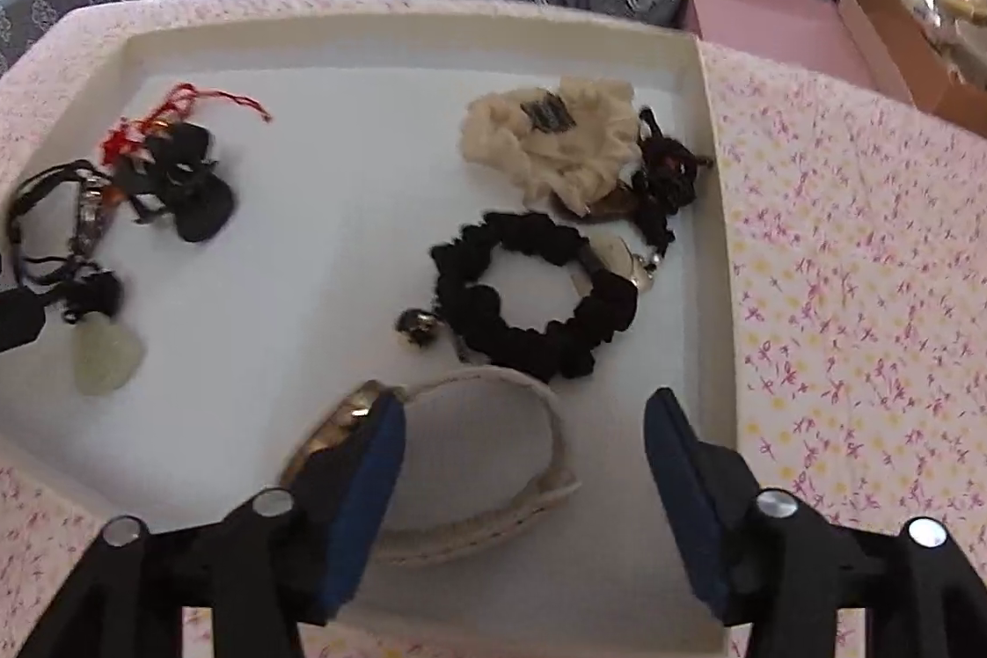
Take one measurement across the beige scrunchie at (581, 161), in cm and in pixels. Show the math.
Physical size ≈ 6.8 cm
Edges: (461, 140), (638, 150)
Apparent size = sqrt((638 - 461)^2 + (150 - 140)^2) = 177 px
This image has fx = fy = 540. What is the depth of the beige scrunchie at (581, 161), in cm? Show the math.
Depth = focal length * physical size / apparent size = 540 * 6.8 / 177 = 20.7 cm
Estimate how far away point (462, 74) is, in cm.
25.6
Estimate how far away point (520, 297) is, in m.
0.189
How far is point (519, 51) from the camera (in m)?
0.246
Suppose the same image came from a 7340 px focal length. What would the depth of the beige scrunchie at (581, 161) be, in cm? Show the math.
Depth = focal length * physical size / apparent size = 7340 * 6.8 / 177 = 282.0 cm
